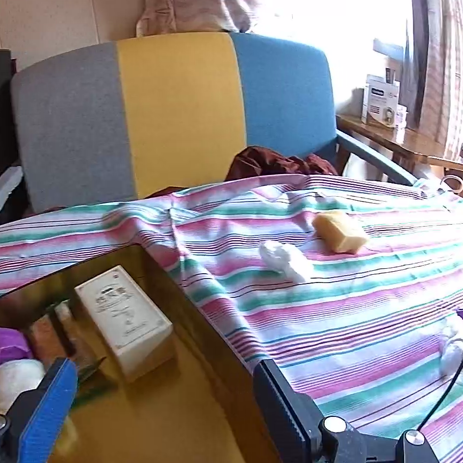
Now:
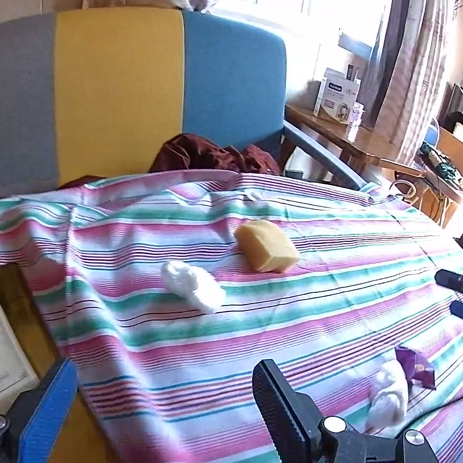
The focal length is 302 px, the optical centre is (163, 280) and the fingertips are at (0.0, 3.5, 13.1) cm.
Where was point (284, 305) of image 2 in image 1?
[360, 278]
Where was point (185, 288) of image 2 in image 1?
[281, 261]
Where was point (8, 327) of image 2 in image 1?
[140, 290]
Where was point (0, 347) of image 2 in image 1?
[134, 304]
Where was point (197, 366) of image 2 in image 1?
[297, 323]
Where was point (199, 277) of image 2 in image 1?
[292, 253]
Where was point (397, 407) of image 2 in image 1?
out of view
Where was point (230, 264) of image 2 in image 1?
[311, 247]
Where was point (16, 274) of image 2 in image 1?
[139, 252]
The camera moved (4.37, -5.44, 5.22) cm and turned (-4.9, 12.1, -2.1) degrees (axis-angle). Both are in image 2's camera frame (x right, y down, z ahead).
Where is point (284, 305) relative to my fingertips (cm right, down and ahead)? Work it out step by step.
Match in image 1: (360, 278)
Lens distortion: large, but it mostly cancels out here
Corrected for the turn = (360, 278) rotated by (4.9, -12.1, 2.1) degrees = (280, 259)
Disparity in y = 259 - 305 = -46 px
Pixels from centre = 259 - 280 = -21 px
Depth = (focal length · move down - pixels from centre · move ahead) / disparity = (302 · (-5.44) - (-21) · 5.22) / (-46) = (-1642.88 - (-109.62)) / (-46) = -1533.26 / (-46) = 33.3 cm
Right of the camera ≈ 14.2 cm
Down from the camera ≈ 2.9 cm
From the fingertips = (right, down, depth) - fingertips = (14.2, 2.9, 33.3) - (0.0, 3.5, 13.1) = (14.2, -0.6, 20.2) cm
Is that point where the fingertips would close? no
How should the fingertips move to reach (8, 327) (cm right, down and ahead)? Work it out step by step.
Match in image 1: (140, 290)
Lens distortion: too large to triangulate
Depth ≈ 21.5 cm
Right of the camera ≈ -12.3 cm
Down from the camera ≈ 3.7 cm
From the fingertips = (right, down, depth) - fingertips = (-12.3, 3.7, 21.5) - (0.0, 3.5, 13.1) = (-12.3, 0.2, 8.4) cm
Is that point where the fingertips would close? no
